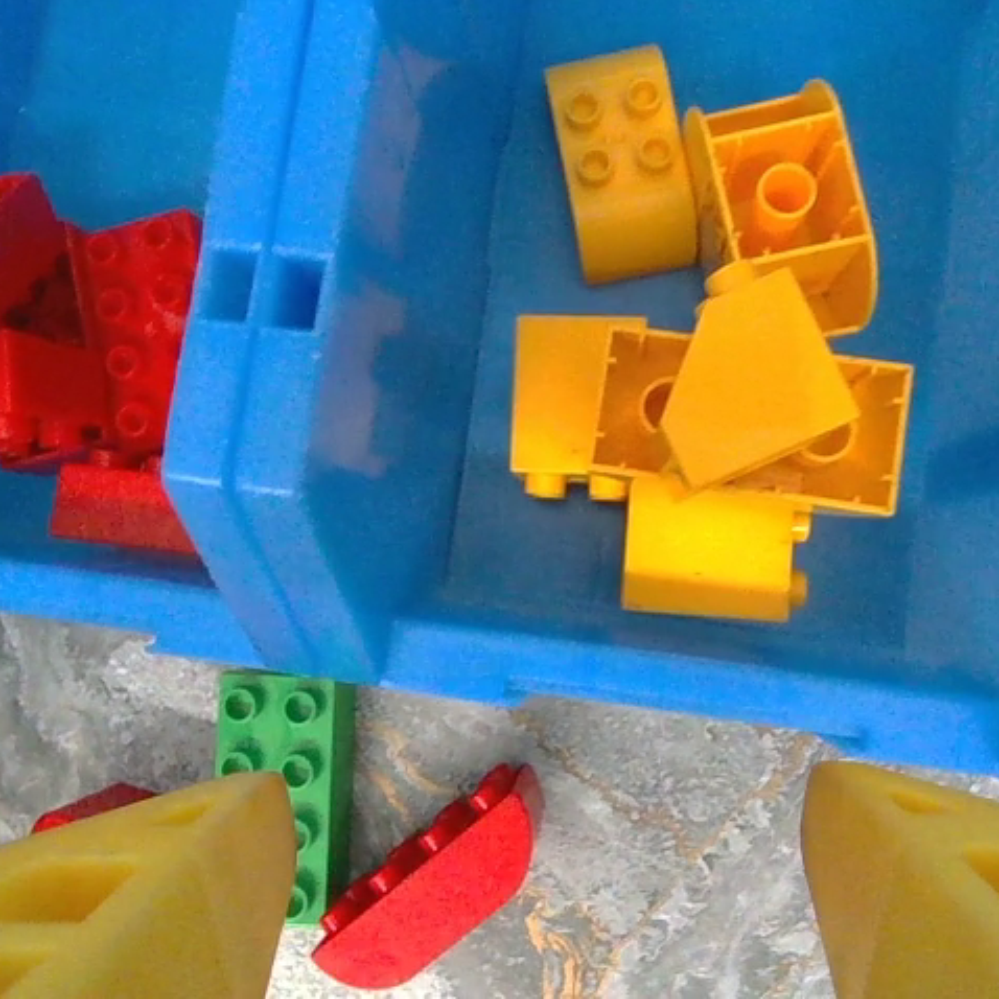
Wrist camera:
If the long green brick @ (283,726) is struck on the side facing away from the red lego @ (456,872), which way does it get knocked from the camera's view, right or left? Right.
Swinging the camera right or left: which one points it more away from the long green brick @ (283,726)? Right.
